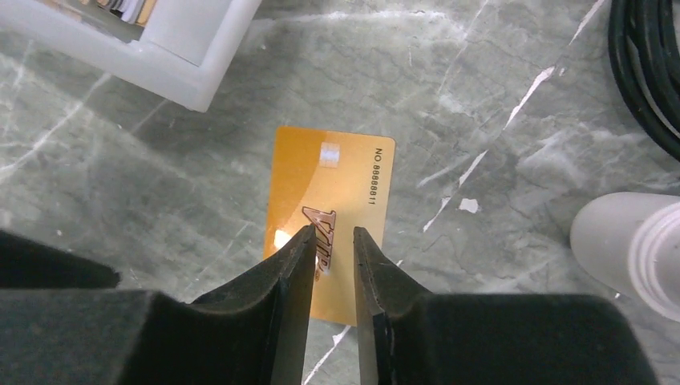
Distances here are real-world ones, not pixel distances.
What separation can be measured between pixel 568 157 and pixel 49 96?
0.25 meters

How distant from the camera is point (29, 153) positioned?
18.4cm

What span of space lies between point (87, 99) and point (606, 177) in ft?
0.79

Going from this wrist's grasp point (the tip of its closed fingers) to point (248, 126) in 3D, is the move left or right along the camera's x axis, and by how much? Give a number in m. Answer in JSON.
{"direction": "left", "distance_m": 0.039}

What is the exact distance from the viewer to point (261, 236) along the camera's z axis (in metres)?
0.16

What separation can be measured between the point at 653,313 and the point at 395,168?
0.12 m

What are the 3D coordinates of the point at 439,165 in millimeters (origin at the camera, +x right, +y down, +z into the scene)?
(39, -11, 146)

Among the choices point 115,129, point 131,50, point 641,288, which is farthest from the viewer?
point 115,129

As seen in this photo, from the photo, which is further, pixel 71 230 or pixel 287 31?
pixel 71 230

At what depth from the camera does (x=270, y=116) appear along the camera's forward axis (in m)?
0.16

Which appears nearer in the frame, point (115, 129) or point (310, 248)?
point (310, 248)

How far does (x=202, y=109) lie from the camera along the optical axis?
132 mm

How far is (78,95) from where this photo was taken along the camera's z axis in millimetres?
176

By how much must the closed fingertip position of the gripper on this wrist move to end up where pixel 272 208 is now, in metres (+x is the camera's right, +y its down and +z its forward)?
(-0.028, -0.010, 0.012)

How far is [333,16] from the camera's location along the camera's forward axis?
15.0cm

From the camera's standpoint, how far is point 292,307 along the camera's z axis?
95 millimetres

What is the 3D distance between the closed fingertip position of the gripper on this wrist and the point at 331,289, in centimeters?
2.8

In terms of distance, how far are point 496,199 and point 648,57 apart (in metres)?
0.07

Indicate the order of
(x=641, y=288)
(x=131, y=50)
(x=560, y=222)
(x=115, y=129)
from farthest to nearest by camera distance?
(x=115, y=129)
(x=560, y=222)
(x=131, y=50)
(x=641, y=288)

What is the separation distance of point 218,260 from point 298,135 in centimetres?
7.2

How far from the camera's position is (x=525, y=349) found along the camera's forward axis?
0.03 metres

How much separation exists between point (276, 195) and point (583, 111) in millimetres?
132

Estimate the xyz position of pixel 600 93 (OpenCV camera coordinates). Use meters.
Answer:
(0.099, -0.038, 0.134)

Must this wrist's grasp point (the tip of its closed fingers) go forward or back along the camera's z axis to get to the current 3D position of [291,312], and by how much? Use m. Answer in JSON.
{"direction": "back", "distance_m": 0.054}

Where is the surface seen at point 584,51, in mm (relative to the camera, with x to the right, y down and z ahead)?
(92, -54, 134)

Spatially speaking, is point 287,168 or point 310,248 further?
point 287,168

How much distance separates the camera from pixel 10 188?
0.616 ft
